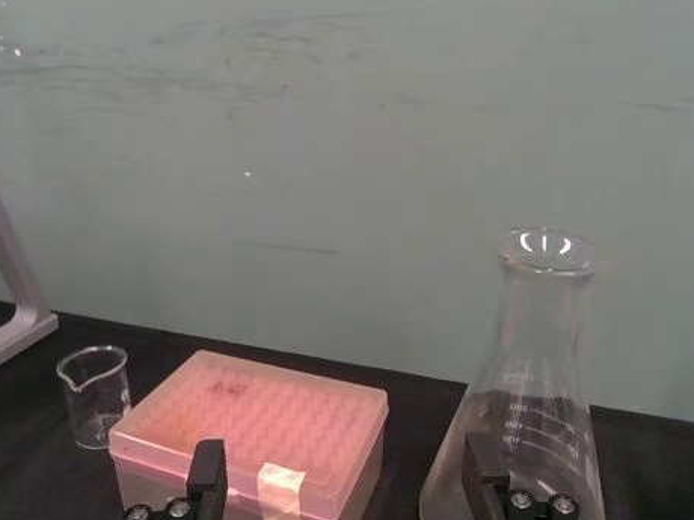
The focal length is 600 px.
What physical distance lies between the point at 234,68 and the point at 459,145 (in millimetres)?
260

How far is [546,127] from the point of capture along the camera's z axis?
583 millimetres

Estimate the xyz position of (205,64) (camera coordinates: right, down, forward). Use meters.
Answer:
(-0.159, -0.221, 0.654)

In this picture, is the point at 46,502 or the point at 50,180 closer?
the point at 46,502

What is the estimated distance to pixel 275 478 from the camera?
250 millimetres

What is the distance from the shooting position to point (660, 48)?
21.01 inches

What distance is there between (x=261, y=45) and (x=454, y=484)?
0.509m

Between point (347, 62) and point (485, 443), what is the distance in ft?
1.674

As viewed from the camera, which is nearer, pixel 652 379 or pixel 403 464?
pixel 403 464

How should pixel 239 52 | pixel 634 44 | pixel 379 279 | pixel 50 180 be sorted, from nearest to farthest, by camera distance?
pixel 634 44 → pixel 239 52 → pixel 379 279 → pixel 50 180

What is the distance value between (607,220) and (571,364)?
0.400 m

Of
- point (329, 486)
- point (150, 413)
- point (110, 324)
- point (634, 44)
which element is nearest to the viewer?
point (329, 486)

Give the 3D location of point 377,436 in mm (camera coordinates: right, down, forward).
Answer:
(15, 87, 297)

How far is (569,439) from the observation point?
9.78 inches

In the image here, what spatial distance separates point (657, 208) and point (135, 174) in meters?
0.588

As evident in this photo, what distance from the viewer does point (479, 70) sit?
58.0cm

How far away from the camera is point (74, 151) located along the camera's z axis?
0.750m

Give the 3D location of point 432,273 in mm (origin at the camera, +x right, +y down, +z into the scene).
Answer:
(94, 15, 674)

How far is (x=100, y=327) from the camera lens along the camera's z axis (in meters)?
0.471

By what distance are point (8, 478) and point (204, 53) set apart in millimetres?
485

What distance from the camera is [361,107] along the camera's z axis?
625 mm

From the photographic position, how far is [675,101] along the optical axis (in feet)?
1.790

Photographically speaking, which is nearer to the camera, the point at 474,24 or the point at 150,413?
the point at 150,413
